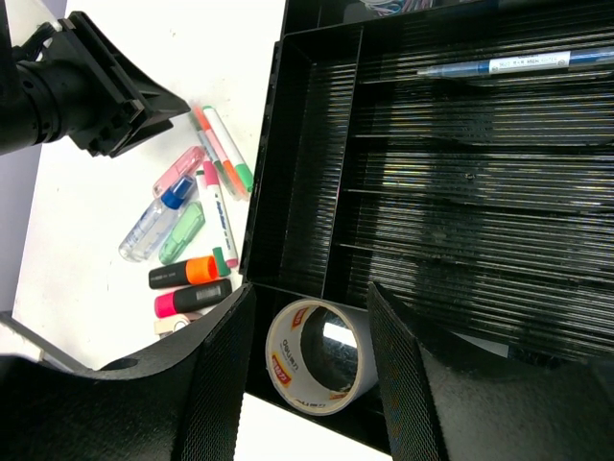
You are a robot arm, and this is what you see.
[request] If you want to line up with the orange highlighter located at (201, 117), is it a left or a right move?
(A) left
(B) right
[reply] (A)
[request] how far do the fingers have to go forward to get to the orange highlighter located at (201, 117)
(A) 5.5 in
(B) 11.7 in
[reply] (B)
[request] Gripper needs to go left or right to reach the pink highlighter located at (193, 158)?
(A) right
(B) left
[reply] (B)
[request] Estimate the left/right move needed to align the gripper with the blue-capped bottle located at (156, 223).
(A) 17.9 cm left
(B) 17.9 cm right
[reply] (A)
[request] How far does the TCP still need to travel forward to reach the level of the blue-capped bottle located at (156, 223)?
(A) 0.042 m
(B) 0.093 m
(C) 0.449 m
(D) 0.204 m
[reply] (D)
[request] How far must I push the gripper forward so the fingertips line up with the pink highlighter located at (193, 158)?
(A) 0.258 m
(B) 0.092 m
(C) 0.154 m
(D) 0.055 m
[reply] (A)
